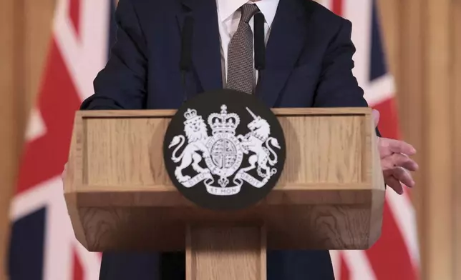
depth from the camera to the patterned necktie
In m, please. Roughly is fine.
Maybe 2.9 m.
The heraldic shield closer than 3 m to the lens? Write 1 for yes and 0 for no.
1
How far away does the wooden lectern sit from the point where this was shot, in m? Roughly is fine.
The camera is 2.3 m from the wooden lectern.
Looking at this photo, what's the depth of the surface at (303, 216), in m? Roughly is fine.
Close to 2.3 m.
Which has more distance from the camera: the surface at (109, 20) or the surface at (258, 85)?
That would be the surface at (109, 20).
